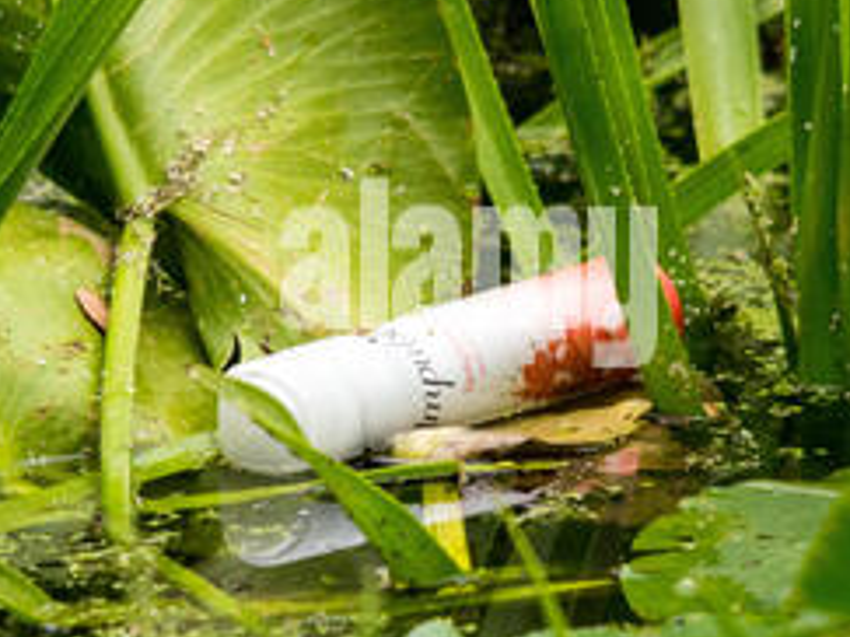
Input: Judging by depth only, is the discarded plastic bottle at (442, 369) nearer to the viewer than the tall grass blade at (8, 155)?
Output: no
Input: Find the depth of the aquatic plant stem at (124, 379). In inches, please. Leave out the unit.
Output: 41.8
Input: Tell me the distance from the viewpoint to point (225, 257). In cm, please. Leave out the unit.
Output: 116.4
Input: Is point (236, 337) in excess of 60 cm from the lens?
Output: yes
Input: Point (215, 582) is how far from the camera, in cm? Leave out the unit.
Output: 96.5
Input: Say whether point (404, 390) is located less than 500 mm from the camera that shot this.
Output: no
